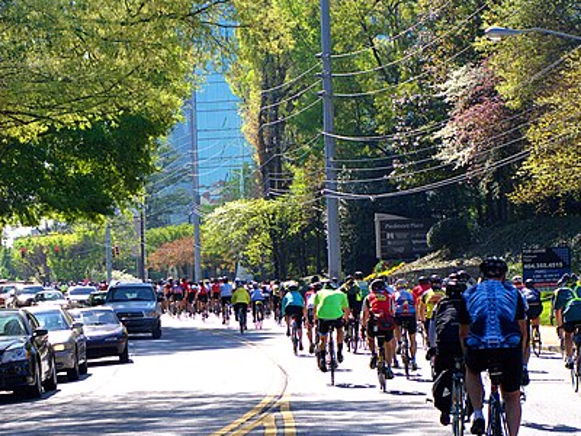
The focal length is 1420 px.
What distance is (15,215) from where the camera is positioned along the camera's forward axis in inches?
2059

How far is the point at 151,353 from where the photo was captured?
3854cm

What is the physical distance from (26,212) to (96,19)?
25.5 m

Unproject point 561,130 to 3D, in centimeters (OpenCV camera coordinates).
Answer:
(920, -298, 4853)

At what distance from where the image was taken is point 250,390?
24.1 m

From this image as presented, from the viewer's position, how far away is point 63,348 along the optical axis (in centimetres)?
2935

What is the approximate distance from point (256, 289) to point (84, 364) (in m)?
23.3

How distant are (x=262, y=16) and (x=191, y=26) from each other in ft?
7.99

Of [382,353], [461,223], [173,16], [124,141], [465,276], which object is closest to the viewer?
[465,276]

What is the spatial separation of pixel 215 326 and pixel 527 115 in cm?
1582

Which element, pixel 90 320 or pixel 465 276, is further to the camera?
pixel 90 320

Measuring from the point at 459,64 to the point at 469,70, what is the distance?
4141mm

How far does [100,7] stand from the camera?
26767mm

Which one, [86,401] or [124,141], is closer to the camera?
[86,401]

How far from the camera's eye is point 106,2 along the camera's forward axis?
2824 centimetres

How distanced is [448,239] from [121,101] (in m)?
46.1

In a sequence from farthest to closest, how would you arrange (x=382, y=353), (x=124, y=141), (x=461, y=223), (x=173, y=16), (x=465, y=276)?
(x=461, y=223)
(x=124, y=141)
(x=173, y=16)
(x=382, y=353)
(x=465, y=276)

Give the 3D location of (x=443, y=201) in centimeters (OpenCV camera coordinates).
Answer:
(788, -86, 7322)

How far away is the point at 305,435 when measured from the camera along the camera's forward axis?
1622 centimetres

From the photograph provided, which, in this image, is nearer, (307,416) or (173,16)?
(307,416)

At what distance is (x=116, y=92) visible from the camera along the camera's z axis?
2433 cm

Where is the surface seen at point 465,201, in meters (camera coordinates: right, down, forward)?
(9.02, -0.86, 73.43)

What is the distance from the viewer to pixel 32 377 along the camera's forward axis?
79.1ft
